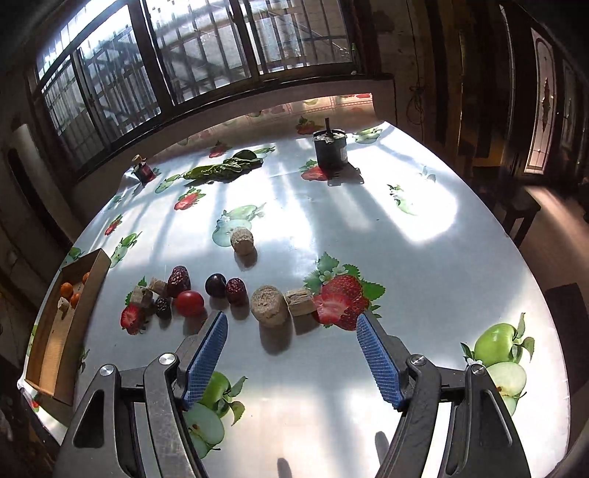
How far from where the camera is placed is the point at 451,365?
0.13 meters

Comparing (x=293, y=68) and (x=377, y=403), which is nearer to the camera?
(x=377, y=403)

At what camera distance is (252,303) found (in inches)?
7.48

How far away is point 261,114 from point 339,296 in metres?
0.57

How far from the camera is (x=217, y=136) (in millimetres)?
600

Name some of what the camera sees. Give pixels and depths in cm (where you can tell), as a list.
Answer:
- cork-like cylinder [269, 305]: 18.5 cm
- barred window [206, 55]
- smaller tan block [300, 302]: 19.0 cm
- red tomato [189, 303]: 21.1 cm
- dark plum [215, 285]: 22.8 cm
- table [368, 228]: 26.0 cm

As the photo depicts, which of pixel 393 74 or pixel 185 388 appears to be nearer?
pixel 185 388

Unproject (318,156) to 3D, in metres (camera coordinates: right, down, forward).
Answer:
(0.050, -0.174, 0.375)

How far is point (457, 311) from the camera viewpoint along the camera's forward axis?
0.531ft

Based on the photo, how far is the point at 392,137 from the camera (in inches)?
15.24

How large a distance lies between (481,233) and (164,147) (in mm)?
1548

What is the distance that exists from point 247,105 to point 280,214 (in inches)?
42.09

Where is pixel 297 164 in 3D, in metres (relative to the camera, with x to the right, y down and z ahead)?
(0.012, -0.175, 0.415)

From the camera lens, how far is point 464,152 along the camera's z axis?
2.849 ft

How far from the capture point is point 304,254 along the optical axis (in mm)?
253

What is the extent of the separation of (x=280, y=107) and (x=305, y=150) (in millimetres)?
211

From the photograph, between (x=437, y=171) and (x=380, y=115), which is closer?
(x=437, y=171)

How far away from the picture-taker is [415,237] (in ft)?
0.77
